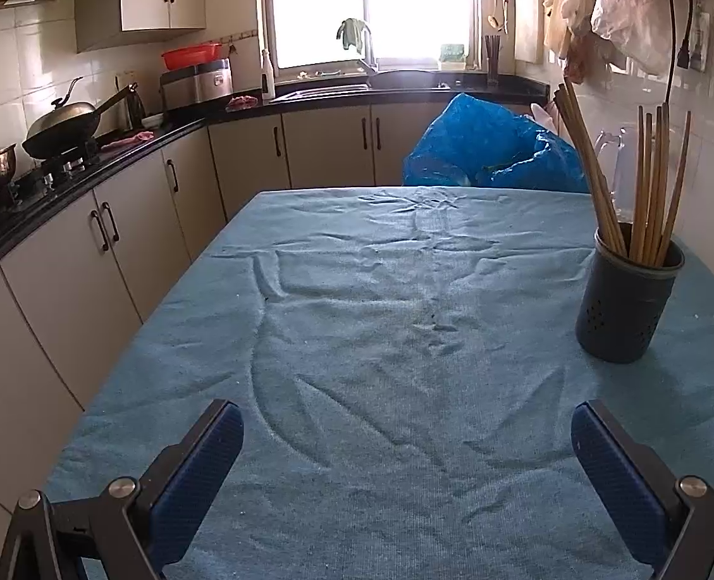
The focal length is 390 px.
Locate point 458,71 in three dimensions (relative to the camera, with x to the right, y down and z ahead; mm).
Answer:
(496, -1150, 1752)

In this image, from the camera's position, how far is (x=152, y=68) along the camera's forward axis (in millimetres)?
1687

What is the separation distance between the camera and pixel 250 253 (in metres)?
0.49

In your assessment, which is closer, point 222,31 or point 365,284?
point 365,284

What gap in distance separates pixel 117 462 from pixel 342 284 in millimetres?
283

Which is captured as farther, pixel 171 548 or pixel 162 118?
pixel 162 118

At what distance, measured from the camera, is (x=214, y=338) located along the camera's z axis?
35.6cm

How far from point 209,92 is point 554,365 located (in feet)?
5.45

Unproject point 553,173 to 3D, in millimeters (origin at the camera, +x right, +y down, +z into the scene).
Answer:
(370, -226, 653)

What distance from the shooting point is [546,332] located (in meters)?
0.32

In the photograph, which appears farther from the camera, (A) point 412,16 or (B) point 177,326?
(A) point 412,16

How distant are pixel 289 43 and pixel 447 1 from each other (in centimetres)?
89.2

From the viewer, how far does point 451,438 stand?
0.808 feet

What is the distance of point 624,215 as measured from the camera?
0.48 metres

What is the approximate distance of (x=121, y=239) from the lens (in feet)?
3.48

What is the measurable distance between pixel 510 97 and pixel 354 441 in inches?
58.18

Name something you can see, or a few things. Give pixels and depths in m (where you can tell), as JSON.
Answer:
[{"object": "wrinkled blue cloth", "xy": [387, 348], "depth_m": 0.328}, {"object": "dark perforated utensil holder", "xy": [627, 304], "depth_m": 0.246}, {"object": "crumpled blue plastic bag", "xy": [488, 146], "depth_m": 0.835}, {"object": "wok", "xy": [64, 127]}]

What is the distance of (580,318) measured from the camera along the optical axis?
30.7 centimetres
